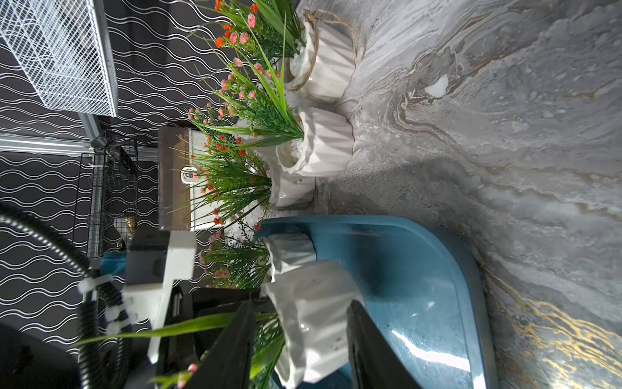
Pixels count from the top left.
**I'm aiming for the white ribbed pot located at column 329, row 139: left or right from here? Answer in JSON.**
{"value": "right"}

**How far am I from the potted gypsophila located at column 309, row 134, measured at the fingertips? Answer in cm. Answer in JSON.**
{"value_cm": 20.6}

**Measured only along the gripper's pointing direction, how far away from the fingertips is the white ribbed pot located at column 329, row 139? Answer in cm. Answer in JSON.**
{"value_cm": 21.4}

